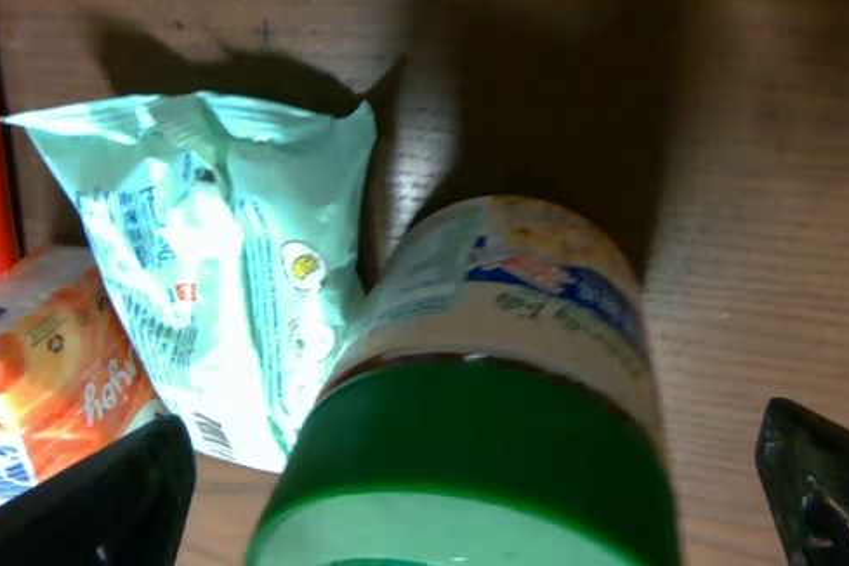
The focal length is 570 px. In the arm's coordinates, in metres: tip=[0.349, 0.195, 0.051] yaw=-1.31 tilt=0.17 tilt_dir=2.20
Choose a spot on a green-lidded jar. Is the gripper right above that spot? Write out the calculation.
Green-lidded jar: at (478, 459)
Going straight down, the gripper lands at: (502, 274)
Gap right in the picture: about 0.004 m
Gap up in the picture: about 0.020 m (measured parallel to the ground, though from here the point appears below the landing spot)
Picture right, in the arm's axes = (cos(yaw), sin(yaw)) = (cos(-1.31), sin(-1.31)) = (0.258, -0.966)
Picture up, in the arm's axes = (-sin(yaw), cos(yaw)) = (0.966, 0.258)
Move = gap right * picture right + gap up * picture up = 0.004 * (0.258, -0.966) + 0.020 * (0.966, 0.258) = (0.020, 0.001) m
New position = tip + move = (0.349, 0.195) + (0.020, 0.001) = (0.369, 0.196) m
Distance to move = sqrt(0.020^2 + 0.001^2) = 0.02002 m
Lined up (within 0.02 m)? 0.02002 >= 0.02, so no
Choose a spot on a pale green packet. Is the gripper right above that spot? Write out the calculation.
Pale green packet: at (212, 177)
Going straight down, the gripper lands at: (502, 274)
Gap right in the picture: about -0.063 m
Gap up in the picture: about 0.030 m
Picture right, in the arm's axes = (cos(yaw), sin(yaw)) = (cos(-1.31), sin(-1.31)) = (0.258, -0.966)
Picture up, in the arm's axes = (-sin(yaw), cos(yaw)) = (0.966, 0.258)
Move = gap right * picture right + gap up * picture up = -0.063 * (0.258, -0.966) + 0.030 * (0.966, 0.258) = (0.013, 0.069) m
New position = tip + move = (0.349, 0.195) + (0.013, 0.069) = (0.362, 0.264) m
Distance to move = sqrt(0.013^2 + 0.069^2) = 0.070 m
Lined up (within 0.02 m)? 0.070 >= 0.02, so no
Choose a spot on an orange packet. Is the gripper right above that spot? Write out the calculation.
Orange packet: at (35, 391)
Going straight down, the gripper lands at: (502, 274)
Gap right in the picture: about -0.111 m
Gap up in the picture: about -0.021 m
Picture right, in the arm's axes = (cos(yaw), sin(yaw)) = (cos(-1.31), sin(-1.31)) = (0.258, -0.966)
Picture up, in the arm's axes = (-sin(yaw), cos(yaw)) = (0.966, 0.258)
Move = gap right * picture right + gap up * picture up = -0.111 * (0.258, -0.966) + (-0.021) * (0.966, 0.258) = (-0.049, 0.102) m
New position = tip + move = (0.349, 0.195) + (-0.049, 0.102) = (0.300, 0.297) m
Distance to move = sqrt((-0.049)^2 + 0.102^2) = 0.113 m
Lined up (within 0.02 m)? 0.113 >= 0.02, so no
